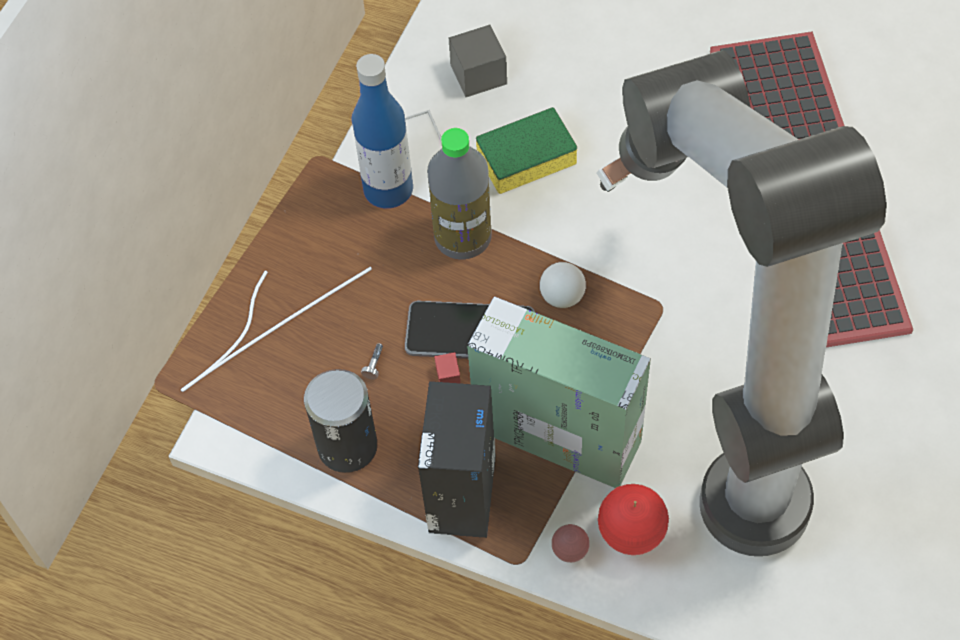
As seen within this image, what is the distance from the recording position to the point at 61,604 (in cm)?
240.2

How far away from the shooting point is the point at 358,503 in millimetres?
1785

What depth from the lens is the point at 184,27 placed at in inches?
89.77

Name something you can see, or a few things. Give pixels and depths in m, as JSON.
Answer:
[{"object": "block", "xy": [447, 368], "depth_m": 1.835}, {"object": "bolt", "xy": [371, 369], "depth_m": 1.842}]

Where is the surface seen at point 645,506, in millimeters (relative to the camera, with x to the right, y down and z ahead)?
(169, 190, 1699)

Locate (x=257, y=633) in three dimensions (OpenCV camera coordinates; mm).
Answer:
(-317, 446, 2370)

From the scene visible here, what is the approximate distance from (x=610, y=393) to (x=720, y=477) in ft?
0.654

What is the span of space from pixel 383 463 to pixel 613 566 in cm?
27.2

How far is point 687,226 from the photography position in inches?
76.64

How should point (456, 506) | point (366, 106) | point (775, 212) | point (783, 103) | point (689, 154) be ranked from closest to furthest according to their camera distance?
point (775, 212) → point (689, 154) → point (456, 506) → point (366, 106) → point (783, 103)

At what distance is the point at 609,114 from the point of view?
2.032 meters

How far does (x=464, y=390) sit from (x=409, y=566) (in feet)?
2.666

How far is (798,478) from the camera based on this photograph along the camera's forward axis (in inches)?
68.65

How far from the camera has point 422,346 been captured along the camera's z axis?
73.46 inches

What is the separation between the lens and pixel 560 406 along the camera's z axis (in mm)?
1675

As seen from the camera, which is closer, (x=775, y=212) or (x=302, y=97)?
(x=775, y=212)

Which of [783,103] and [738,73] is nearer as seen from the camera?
[738,73]

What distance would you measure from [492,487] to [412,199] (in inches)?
15.19
